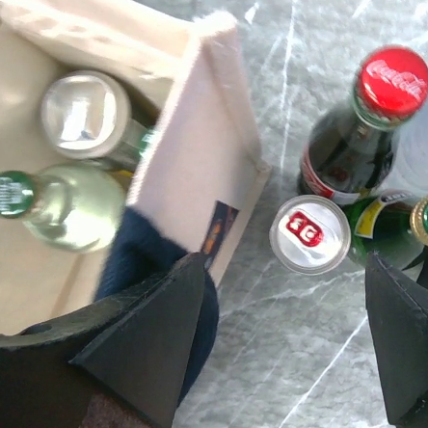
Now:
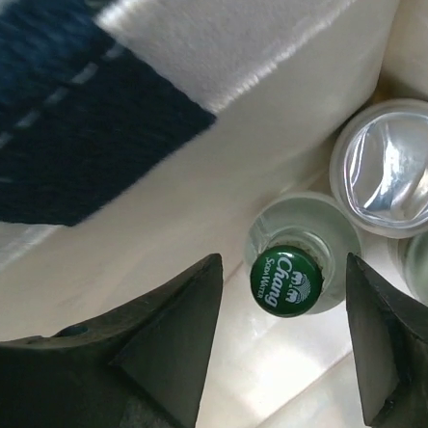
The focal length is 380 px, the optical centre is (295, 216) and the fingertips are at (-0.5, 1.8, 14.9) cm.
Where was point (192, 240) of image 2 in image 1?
out of view
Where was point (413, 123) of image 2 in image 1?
[75, 83]
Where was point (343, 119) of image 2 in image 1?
[38, 97]
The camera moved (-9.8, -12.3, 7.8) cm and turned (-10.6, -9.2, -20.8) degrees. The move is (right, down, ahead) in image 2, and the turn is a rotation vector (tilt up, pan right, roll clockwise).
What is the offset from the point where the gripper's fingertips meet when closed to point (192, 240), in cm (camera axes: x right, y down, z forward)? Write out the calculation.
Same point in image 1: out of view, so can't triangulate
Depth ≈ 16.5 cm
Right of the camera = (x - centre x) · depth / focal length = (192 - 295) · 16.5 / 380 = -4.5 cm
Down from the camera = (y - centre y) · depth / focal length = (240 - 216) · 16.5 / 380 = 1.0 cm
Offset = (right, down, depth) - fingertips = (-4.5, 1.0, 16.5) - (-0.5, 1.8, 14.9) = (-4.0, -0.8, 1.6) cm
If I closed now, would that point be between the fingertips? no
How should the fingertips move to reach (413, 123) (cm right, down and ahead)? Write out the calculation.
Same point in image 1: (75, 83)
Lens distortion: small
Without the rotation = (75, 83) rotated by (10.6, 9.2, 20.8) degrees = (206, -52)
Disparity in x = 206 - 413 = -207 px
Pixels from centre = 206 - 295 = -89 px
Depth = (focal length · move right - pixels from centre · move ahead) / disparity = (380 · (-9.8) - (-89) · 7.8) / (-207) = (-3724 - (-694.2)) / (-207) = -3029.8 / (-207) = 14.6 cm
Right of the camera = (x - centre x) · depth / focal length = (413 - 295) · 14.6 / 380 = 4.5 cm
Down from the camera = (y - centre y) · depth / focal length = (123 - 216) · 14.6 / 380 = -3.6 cm
Offset = (right, down, depth) - fingertips = (4.5, -3.6, 14.6) - (-0.5, 1.8, 14.9) = (5.0, -5.4, -0.3) cm
If I closed now, would that point be between the fingertips? no
